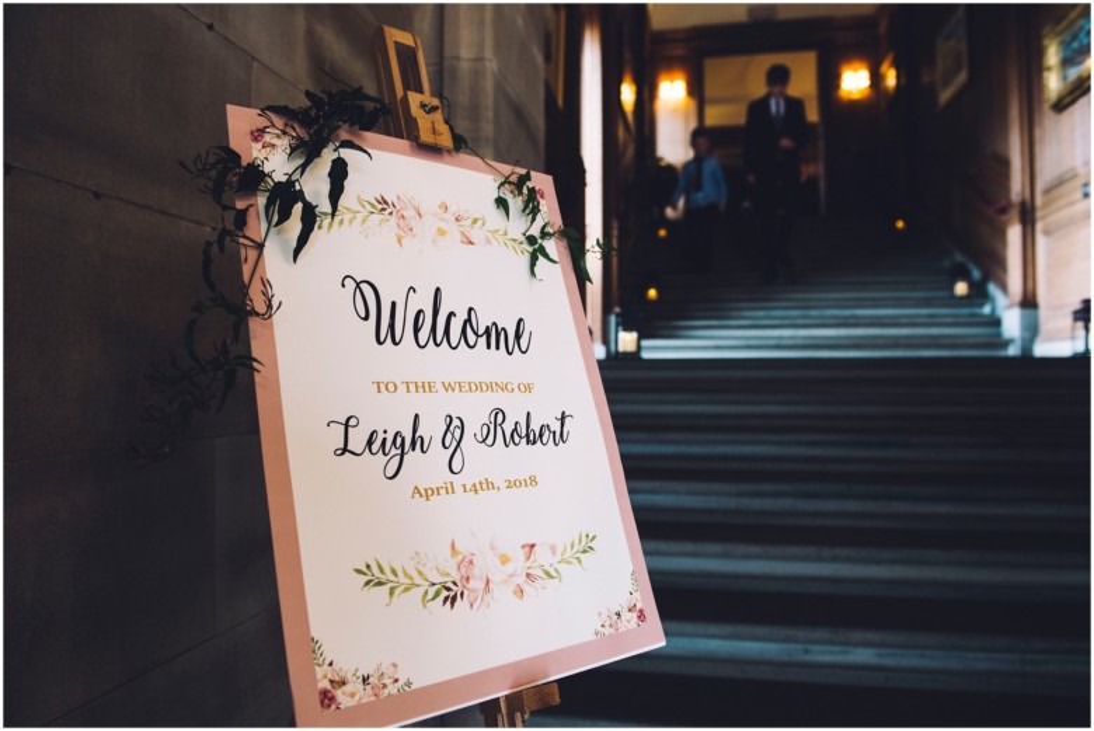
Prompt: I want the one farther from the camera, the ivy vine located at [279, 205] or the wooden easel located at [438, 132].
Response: The wooden easel

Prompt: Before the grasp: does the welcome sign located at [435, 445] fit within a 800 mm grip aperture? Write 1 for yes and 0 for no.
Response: 1

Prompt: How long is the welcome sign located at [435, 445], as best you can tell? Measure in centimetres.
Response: 80 cm

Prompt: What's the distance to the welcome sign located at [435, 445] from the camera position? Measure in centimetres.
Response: 127 cm

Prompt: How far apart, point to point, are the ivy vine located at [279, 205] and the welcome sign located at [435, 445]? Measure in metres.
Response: 0.39 m

